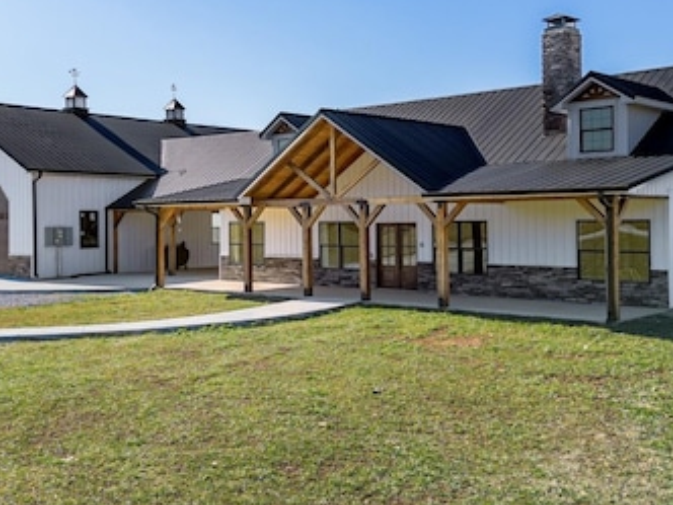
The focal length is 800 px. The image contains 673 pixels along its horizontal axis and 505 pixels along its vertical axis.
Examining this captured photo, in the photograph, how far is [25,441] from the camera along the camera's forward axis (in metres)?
7.87

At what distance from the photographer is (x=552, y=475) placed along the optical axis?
23.8ft

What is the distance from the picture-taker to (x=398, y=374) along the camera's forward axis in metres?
10.6

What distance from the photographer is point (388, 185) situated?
1770 centimetres

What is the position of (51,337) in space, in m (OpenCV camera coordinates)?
(-4.67, 1.39, 13.04)

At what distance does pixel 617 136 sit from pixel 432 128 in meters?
4.48

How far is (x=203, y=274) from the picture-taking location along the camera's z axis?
2481cm

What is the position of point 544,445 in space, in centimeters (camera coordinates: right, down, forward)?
(201, 186, 801)

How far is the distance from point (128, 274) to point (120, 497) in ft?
63.4

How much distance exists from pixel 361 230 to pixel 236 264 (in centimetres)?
639

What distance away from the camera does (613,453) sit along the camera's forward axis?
25.7ft

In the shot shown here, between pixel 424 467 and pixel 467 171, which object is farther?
pixel 467 171

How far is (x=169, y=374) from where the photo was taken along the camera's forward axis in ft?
34.6

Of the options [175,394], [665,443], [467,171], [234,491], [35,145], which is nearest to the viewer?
[234,491]

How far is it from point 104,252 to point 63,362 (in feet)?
48.6

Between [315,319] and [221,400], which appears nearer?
[221,400]

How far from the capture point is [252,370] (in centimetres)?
1079

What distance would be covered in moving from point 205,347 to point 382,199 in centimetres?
570

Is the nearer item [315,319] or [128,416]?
[128,416]

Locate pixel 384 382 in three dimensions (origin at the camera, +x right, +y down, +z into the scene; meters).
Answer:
(0.59, 1.61, 10.20)

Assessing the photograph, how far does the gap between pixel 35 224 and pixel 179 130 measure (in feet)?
33.2

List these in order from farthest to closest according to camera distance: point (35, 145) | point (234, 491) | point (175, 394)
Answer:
point (35, 145) > point (175, 394) > point (234, 491)

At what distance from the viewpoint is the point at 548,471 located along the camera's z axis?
7.36 m
